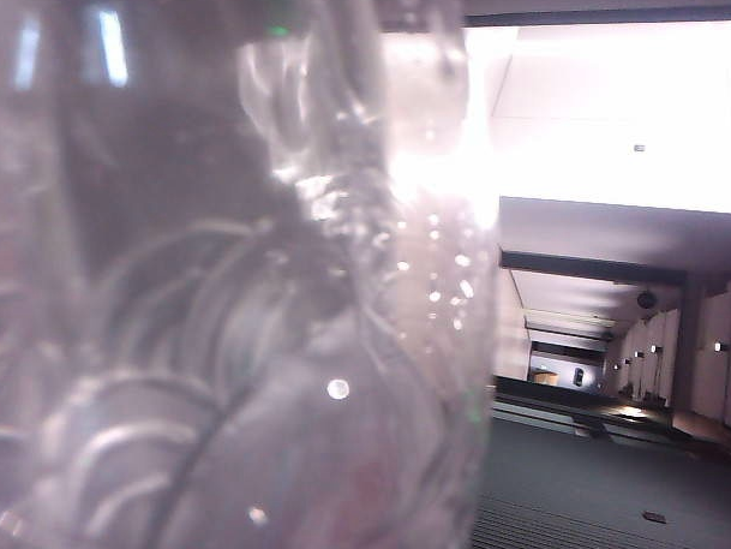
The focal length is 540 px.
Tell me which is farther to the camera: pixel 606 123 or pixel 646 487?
pixel 606 123

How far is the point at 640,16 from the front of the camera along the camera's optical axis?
184.0cm

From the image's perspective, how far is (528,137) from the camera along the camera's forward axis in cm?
495.2

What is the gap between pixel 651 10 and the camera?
181.8 cm

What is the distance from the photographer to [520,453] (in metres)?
3.518

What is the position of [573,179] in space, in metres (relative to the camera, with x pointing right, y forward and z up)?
(1.813, 4.787, 0.828)

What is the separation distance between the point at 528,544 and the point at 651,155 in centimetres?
368.7

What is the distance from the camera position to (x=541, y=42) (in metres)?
5.052

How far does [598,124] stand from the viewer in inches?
188.62

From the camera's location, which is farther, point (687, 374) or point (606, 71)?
point (687, 374)

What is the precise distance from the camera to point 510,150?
196.32 inches

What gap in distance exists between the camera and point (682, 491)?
3.170 m

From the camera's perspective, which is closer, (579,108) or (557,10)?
(557,10)

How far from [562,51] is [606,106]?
26.35 inches

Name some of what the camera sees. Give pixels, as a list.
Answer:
- clear bottle [238,328]

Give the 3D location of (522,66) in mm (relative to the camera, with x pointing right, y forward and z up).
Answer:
(1449, 5065, 1913)

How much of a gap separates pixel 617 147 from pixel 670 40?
101.1 cm

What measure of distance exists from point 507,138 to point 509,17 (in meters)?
3.157
